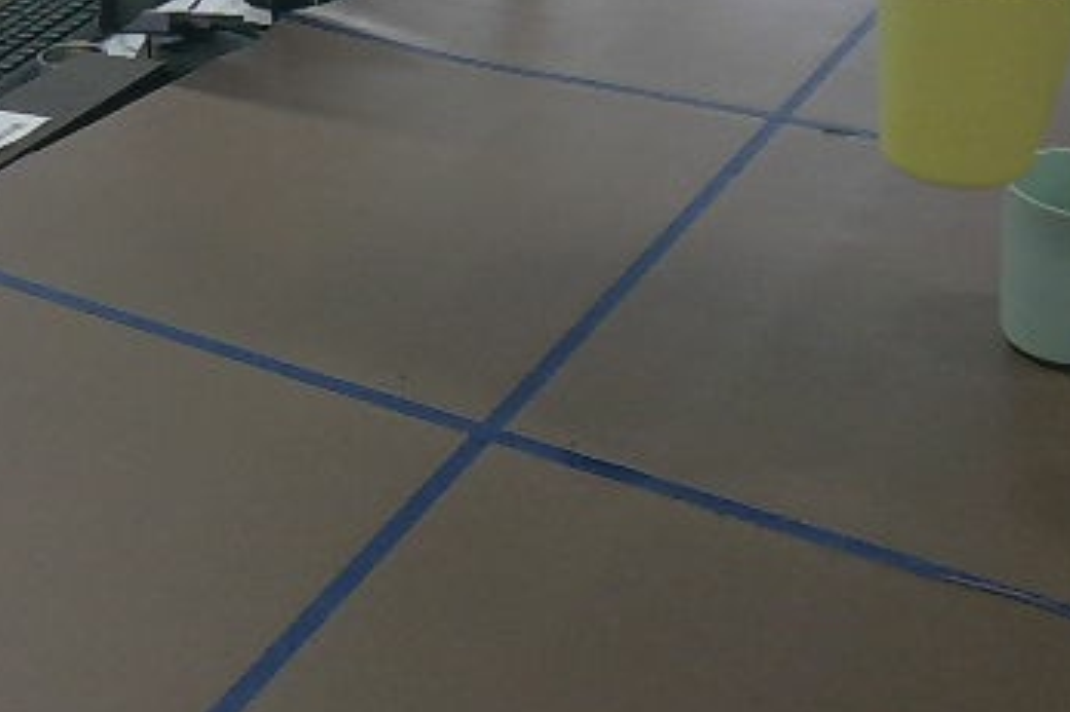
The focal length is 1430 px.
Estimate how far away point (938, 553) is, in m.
0.56
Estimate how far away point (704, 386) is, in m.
0.66
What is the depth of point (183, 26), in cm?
125.6
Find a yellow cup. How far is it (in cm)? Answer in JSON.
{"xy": [975, 44], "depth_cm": 51.2}
